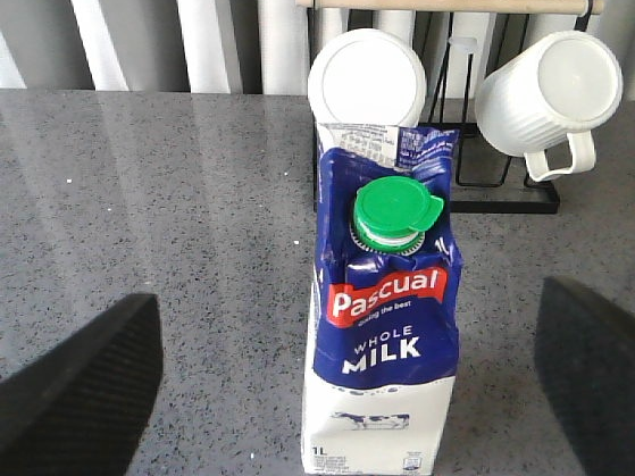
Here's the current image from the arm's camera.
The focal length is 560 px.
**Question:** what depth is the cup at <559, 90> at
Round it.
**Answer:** ~40 cm

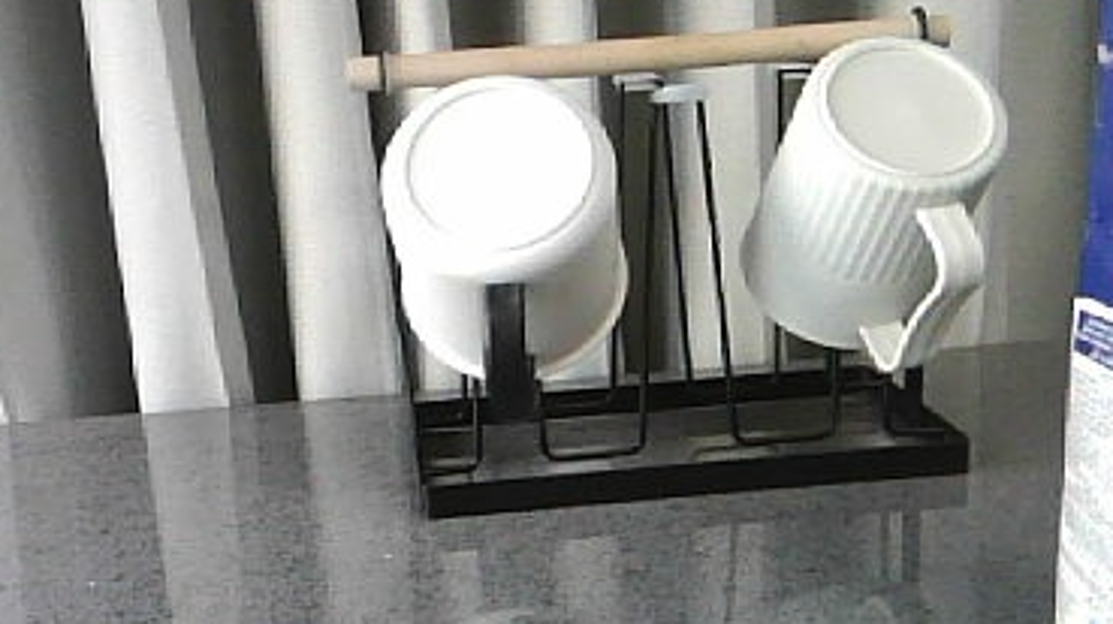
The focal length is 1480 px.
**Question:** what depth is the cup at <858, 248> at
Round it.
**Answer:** ~55 cm

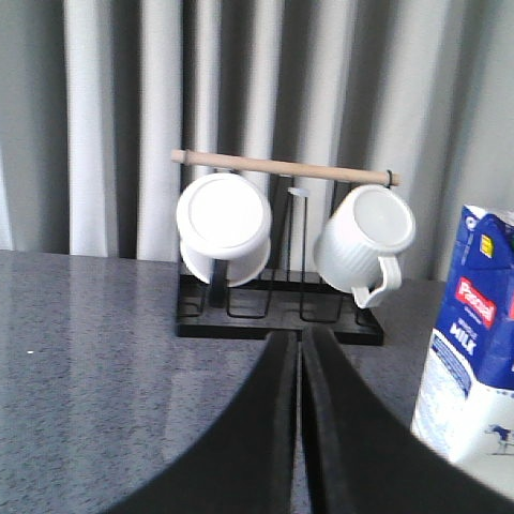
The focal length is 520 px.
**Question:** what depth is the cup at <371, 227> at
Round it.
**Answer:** ~50 cm

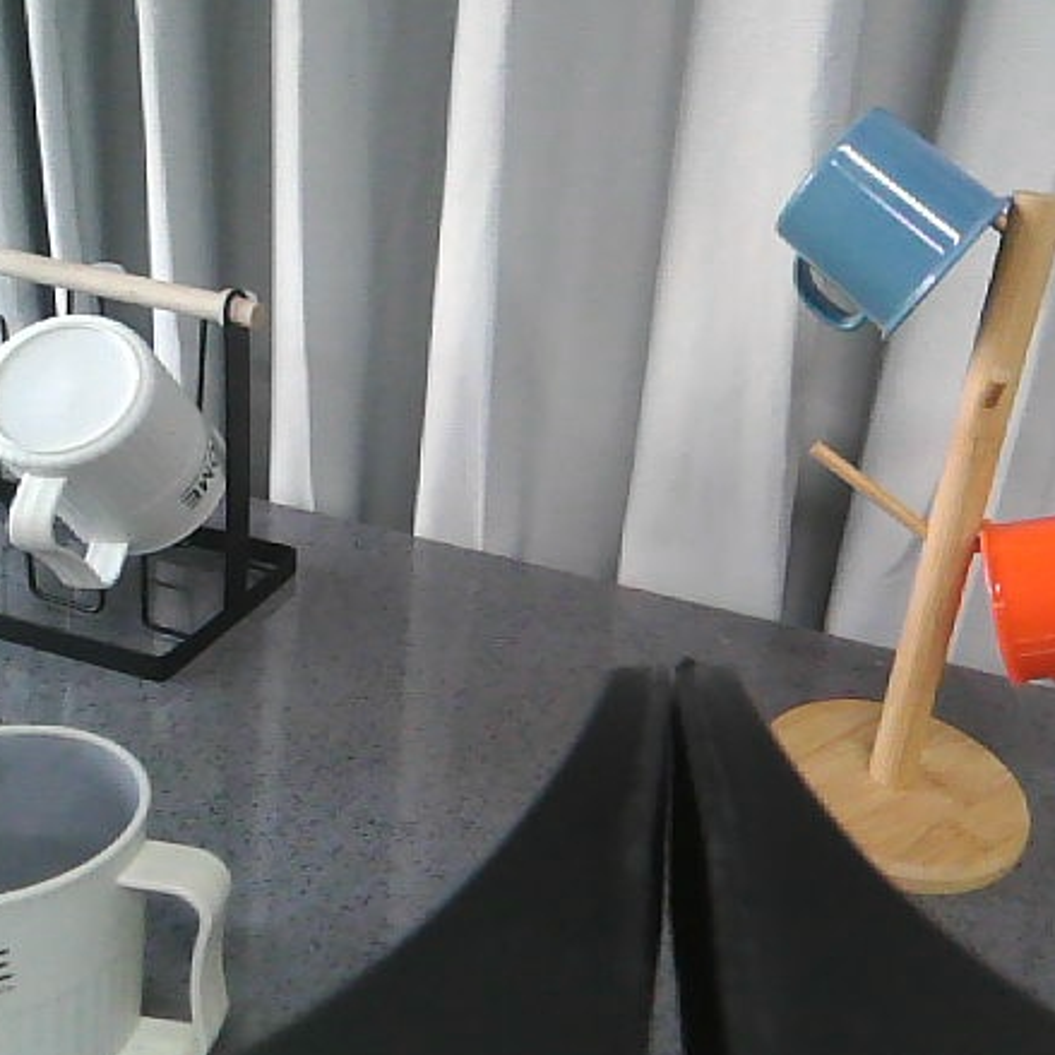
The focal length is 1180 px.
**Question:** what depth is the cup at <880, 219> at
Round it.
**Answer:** ~47 cm

